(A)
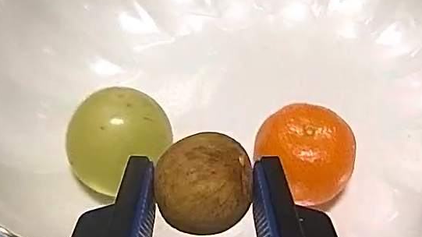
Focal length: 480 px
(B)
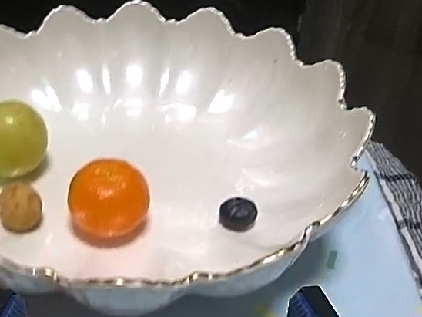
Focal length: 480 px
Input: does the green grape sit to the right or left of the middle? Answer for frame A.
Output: Left.
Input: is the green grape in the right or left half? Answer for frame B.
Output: Left.
